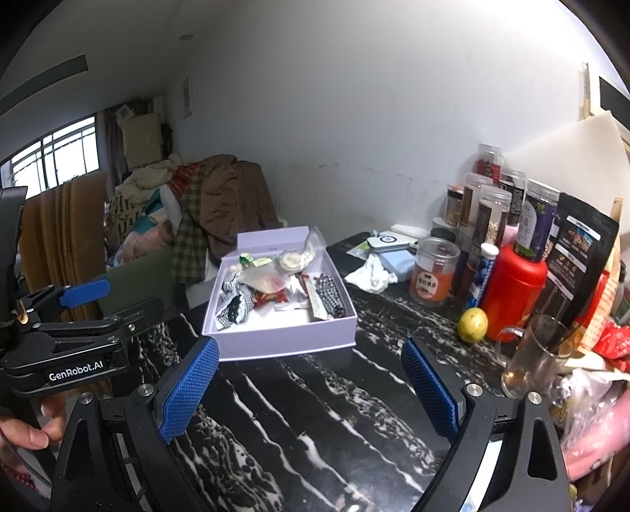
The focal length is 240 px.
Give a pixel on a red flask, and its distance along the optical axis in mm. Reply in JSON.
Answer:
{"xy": [511, 291], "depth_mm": 277}

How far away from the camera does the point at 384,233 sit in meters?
0.650

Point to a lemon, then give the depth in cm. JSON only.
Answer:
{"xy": [472, 325], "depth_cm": 31.0}

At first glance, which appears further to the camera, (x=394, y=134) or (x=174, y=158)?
(x=174, y=158)

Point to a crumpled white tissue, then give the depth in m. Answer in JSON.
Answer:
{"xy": [372, 275], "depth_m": 0.510}

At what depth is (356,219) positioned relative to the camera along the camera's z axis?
30.61 inches

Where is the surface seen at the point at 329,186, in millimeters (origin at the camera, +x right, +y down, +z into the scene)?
(65, -287, 812)

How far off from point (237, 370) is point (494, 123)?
0.692 metres

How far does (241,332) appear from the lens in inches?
12.11

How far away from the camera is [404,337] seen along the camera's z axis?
36.2 cm

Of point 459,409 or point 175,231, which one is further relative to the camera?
point 175,231

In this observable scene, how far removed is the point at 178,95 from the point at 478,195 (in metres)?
2.625

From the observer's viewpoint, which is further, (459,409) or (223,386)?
(223,386)

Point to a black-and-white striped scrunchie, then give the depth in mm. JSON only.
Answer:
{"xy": [235, 305], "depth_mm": 385}

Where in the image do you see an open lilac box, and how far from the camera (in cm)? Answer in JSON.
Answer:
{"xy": [283, 341], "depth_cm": 32.8}

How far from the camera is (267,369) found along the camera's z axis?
1.052ft

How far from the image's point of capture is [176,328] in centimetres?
38.7

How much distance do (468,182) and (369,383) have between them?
395 millimetres

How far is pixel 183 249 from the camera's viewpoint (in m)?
0.794

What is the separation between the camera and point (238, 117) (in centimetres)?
106.5

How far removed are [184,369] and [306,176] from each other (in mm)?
883

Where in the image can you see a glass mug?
(536, 358)

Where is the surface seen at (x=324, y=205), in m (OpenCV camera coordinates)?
(0.049, -0.231, 0.865)
